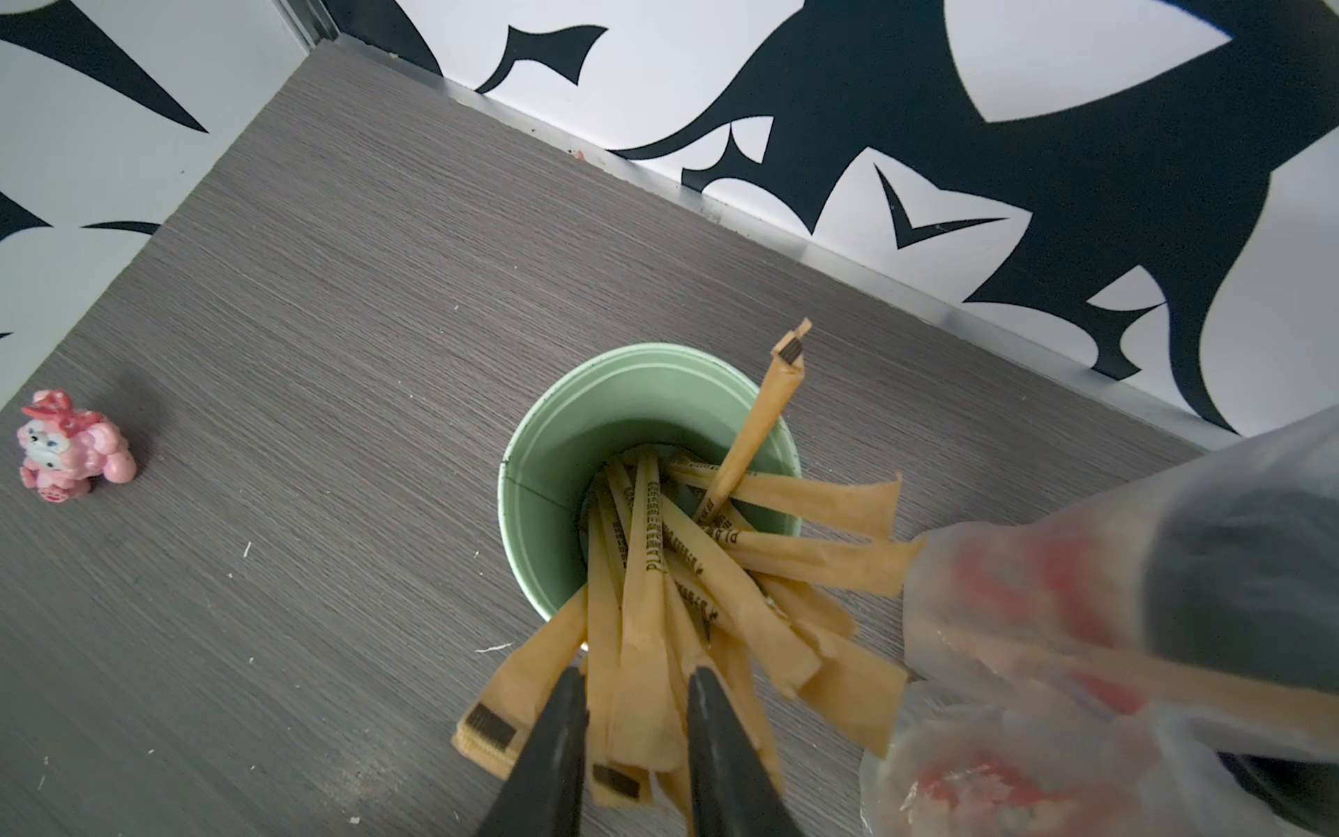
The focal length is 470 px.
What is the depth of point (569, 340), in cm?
35.5
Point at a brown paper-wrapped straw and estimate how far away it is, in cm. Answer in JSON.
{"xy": [644, 727], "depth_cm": 9.9}
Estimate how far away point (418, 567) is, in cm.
31.3
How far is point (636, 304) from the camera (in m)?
0.360
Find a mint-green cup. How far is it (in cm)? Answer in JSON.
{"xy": [657, 393], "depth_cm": 20.4}
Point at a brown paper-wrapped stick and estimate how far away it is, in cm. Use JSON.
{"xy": [495, 727], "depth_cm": 10.0}
